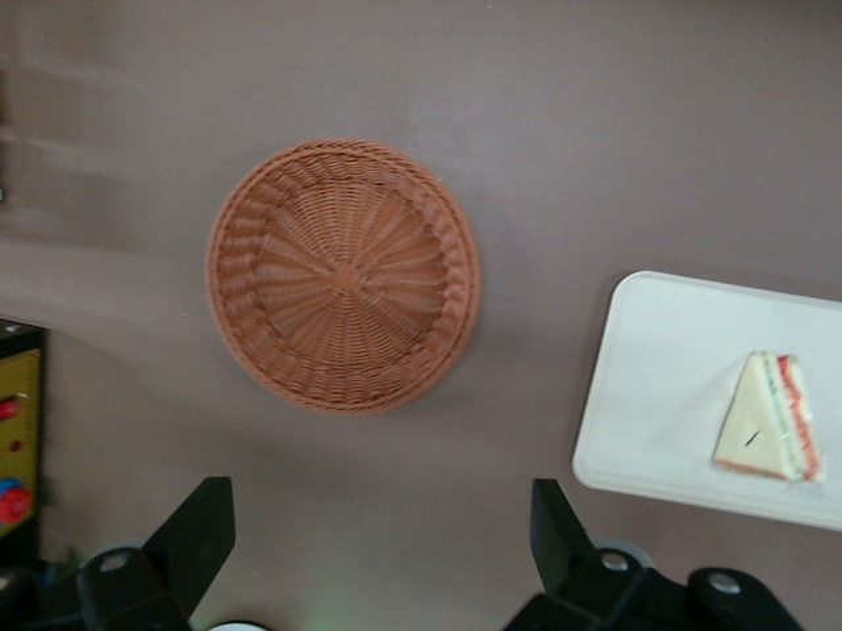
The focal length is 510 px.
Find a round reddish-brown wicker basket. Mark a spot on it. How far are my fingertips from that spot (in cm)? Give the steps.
Where the fingertips would meet: at (386, 485), depth: about 16.3 cm
Round reddish-brown wicker basket: at (344, 263), depth: about 57.3 cm
Ahead = object depth - fingertip depth = 57.3 - 16.3 = 41.0 cm
Right of the fingertips: about -7.8 cm
Down from the fingertips: about -11.8 cm
Straight-line distance = sqrt(ahead^2 + right^2 + down^2) = sqrt(41.0^2 + (-7.8)^2 + (-11.8)^2) = 43.4 cm
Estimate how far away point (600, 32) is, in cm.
52.4
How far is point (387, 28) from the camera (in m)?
0.536
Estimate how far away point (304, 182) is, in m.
0.551
